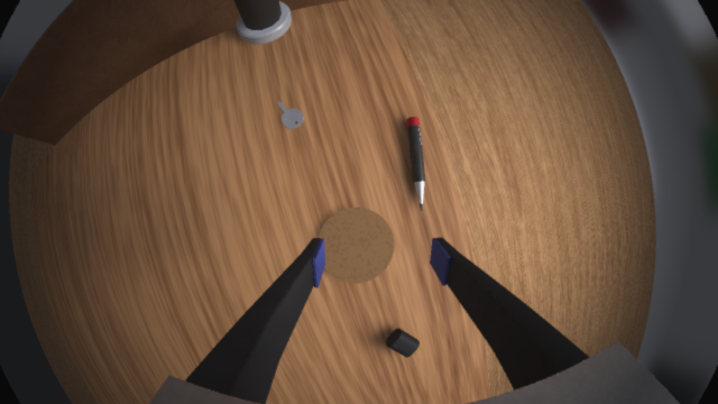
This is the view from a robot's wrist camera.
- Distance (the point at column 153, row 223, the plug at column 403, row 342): 40.4 cm.
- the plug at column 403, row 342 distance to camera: 29.0 cm.
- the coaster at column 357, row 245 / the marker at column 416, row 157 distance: 13.6 cm.
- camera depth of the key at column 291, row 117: 30.6 cm.
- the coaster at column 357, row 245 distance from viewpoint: 30.9 cm.
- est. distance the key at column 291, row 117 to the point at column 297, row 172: 7.6 cm.
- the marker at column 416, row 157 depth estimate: 30.9 cm.
